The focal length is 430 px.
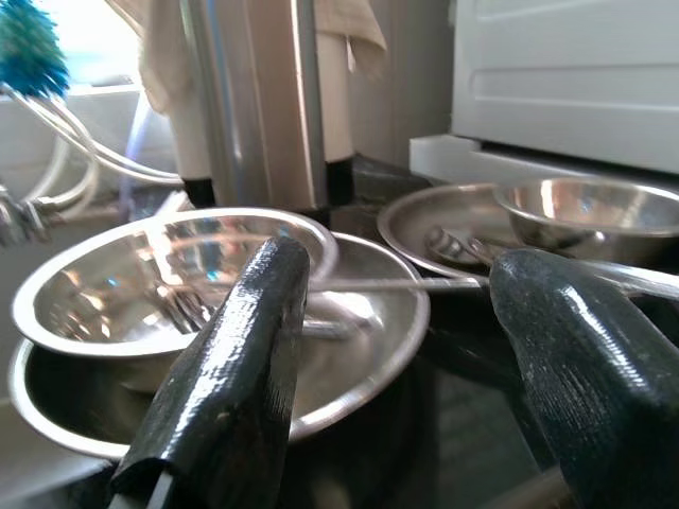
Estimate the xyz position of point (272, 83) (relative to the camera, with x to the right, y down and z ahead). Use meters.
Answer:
(-0.057, -0.142, 0.369)

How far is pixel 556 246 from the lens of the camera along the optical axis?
271mm

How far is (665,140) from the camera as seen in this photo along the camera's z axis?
1.141ft

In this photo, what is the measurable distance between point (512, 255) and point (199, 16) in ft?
1.155

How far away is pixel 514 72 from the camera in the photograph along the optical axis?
469mm

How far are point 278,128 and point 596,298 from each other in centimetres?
35.1

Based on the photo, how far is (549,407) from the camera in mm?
75

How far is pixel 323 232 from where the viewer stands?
0.238 metres

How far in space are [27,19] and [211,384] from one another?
1.499 ft

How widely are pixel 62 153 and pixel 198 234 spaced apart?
1.173ft

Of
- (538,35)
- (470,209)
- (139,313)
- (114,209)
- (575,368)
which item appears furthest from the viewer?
(114,209)

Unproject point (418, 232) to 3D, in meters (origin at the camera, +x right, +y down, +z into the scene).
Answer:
(0.062, -0.012, 0.333)

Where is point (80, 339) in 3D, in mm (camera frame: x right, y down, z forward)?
(-121, 43, 199)

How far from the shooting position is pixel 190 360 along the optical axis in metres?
0.061

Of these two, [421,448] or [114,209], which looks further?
[114,209]

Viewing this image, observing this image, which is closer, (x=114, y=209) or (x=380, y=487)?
(x=380, y=487)

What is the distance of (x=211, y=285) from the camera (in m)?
0.253

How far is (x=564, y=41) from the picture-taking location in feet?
1.345

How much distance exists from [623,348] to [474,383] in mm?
161

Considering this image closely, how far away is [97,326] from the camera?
0.214 m

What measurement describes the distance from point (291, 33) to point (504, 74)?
0.849ft

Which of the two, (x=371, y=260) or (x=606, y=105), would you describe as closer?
(x=371, y=260)

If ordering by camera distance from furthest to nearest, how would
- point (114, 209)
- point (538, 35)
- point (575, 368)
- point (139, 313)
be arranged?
point (114, 209) > point (538, 35) > point (139, 313) > point (575, 368)
